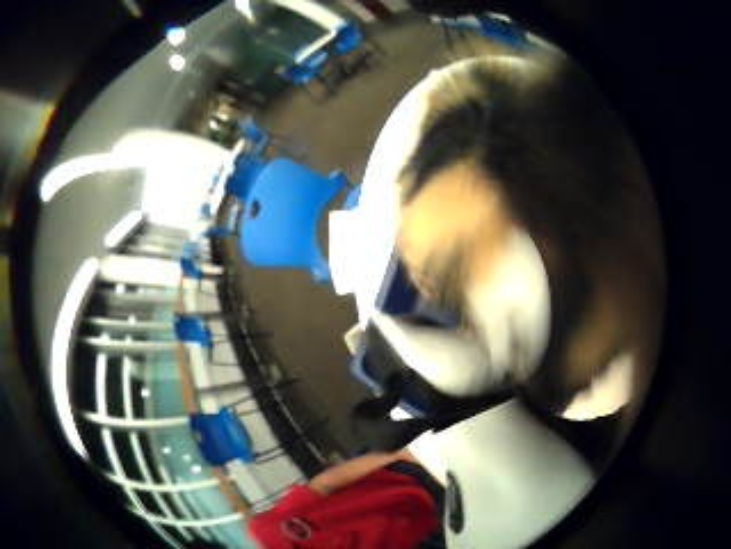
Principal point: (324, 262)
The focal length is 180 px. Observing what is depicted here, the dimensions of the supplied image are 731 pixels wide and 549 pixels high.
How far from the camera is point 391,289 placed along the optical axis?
0.196 metres

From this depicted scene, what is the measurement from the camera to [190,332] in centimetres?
150.7

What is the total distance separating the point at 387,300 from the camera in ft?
0.646
